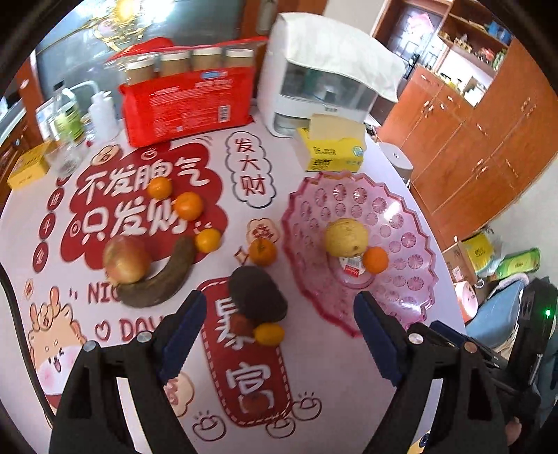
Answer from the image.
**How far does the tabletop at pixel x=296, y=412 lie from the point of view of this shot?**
around 0.214 meters

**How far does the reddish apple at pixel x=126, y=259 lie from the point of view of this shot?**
around 0.213 meters

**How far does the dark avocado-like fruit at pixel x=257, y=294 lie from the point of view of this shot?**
around 0.238 meters

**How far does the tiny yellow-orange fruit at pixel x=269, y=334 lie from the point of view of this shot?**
around 0.240 meters

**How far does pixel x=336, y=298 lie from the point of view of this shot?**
around 0.279 meters

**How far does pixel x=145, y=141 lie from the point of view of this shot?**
around 0.359 meters

